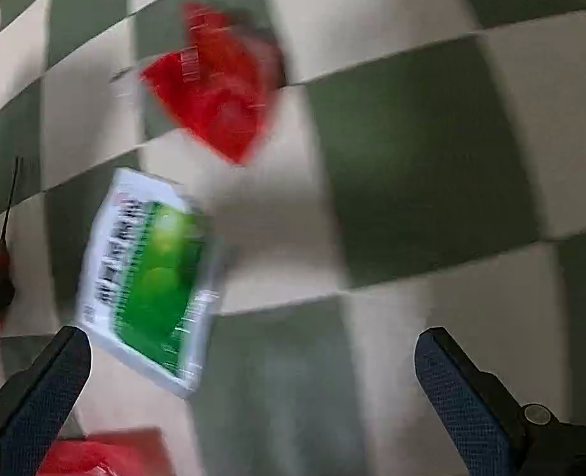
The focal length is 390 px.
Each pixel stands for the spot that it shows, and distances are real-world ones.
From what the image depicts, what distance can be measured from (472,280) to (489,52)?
0.08 metres

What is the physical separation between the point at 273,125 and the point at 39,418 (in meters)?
0.12

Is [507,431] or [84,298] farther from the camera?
[84,298]

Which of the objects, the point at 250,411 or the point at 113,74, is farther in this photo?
the point at 113,74

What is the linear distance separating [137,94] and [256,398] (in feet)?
0.45

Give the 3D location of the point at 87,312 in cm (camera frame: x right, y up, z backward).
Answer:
(-9.3, -3.5, -16.0)

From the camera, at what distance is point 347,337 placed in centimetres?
12.6

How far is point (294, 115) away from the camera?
0.14 meters

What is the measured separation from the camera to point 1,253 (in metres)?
0.18

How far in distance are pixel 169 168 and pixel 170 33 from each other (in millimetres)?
64

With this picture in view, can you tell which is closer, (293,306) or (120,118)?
(293,306)

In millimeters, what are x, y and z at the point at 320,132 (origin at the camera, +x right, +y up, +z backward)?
(10, 36, -132)

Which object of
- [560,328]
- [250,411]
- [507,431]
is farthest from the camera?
[250,411]

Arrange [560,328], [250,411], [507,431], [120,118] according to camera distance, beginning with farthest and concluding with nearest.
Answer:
[120,118] → [250,411] → [560,328] → [507,431]

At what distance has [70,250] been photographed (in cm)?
16.6

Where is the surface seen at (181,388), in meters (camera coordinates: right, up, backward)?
(-0.043, -0.060, -0.144)

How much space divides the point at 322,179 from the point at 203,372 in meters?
0.08

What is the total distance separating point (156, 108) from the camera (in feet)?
0.50

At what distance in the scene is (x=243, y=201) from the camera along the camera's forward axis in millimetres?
140

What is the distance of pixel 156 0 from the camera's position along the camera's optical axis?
15.7 centimetres

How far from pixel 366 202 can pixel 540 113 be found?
2.73 inches

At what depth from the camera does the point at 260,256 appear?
0.14 m

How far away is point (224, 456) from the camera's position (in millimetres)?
138
